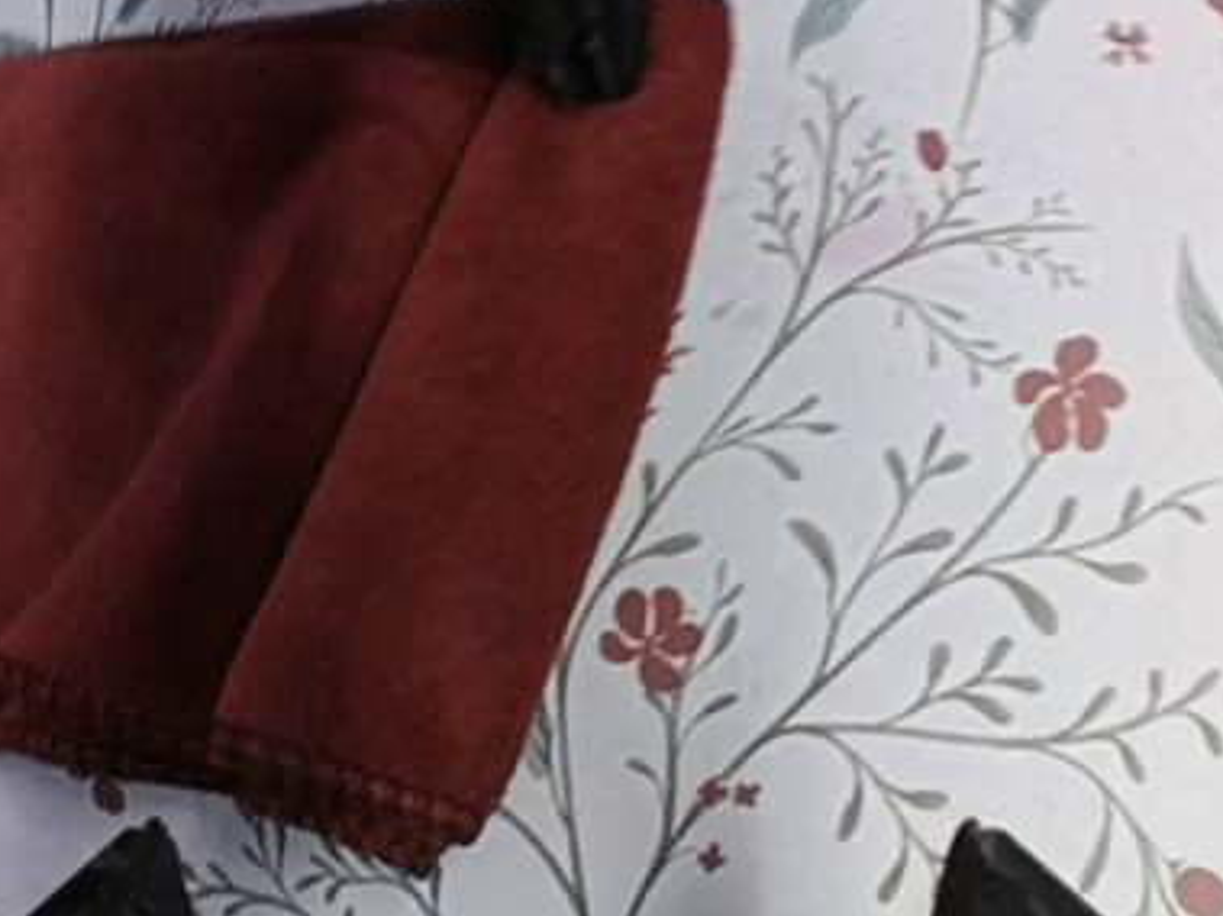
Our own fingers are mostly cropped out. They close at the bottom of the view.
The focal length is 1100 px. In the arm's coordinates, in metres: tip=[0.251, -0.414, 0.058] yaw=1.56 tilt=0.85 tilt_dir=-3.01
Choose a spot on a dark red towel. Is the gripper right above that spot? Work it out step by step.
Dark red towel: pixel (156, 408)
Going straight down, the gripper lands at: (631, 848)
Error right in the image ≈ -0.078 m
Error up in the image ≈ 0.069 m
Image right, in the arm's axes = (cos(yaw), sin(yaw)) = (cos(1.56), sin(1.56)) = (0.011, 1.000)
Image up, in the arm's axes = (-sin(yaw), cos(yaw)) = (-1.000, 0.011)
Move = error right * image right + error up * image up = -0.078 * (0.011, 1.000) + 0.069 * (-1.000, 0.011) = (-0.070, -0.077) m
Target = tip + move = (0.251, -0.414) + (-0.070, -0.077) = (0.181, -0.491) m
Distance to move = sqrt((-0.070)^2 + (-0.077)^2) = 0.104 m
Lined up (within 0.02 m)? 0.104 >= 0.02, so no
